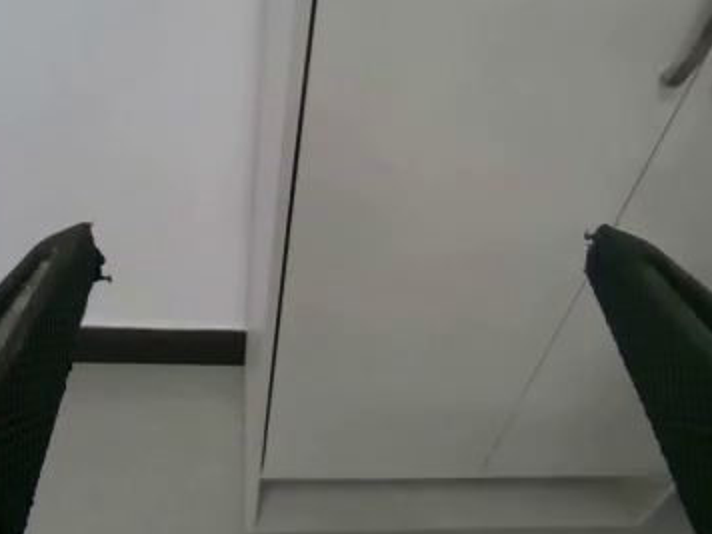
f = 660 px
Compute the depth of the surface at (x=495, y=421) in camera coordinates.
1. 119.1 cm 2. 62.2 cm
2. 62.2 cm
Looking at this photo, what's the depth of the surface at (x=455, y=285)?
1. 30.8 cm 2. 48.2 cm
2. 48.2 cm
Need to know if the surface at (x=299, y=225) is further from the camera than the surface at (x=221, y=277).
1. No 2. Yes
1. No
Depth of the surface at (x=285, y=185) from the viewer?
1. 17.4 cm 2. 26.0 cm 3. 38.9 cm
3. 38.9 cm
Which one is closer up, the surface at (x=403, y=507) or the surface at (x=299, y=329)?
1. the surface at (x=299, y=329) 2. the surface at (x=403, y=507)
1. the surface at (x=299, y=329)
I'm wondering how far the surface at (x=221, y=277) is from the surface at (x=285, y=185).
1. 25.8 cm 2. 42.2 cm 3. 15.8 cm 4. 9.6 cm
2. 42.2 cm
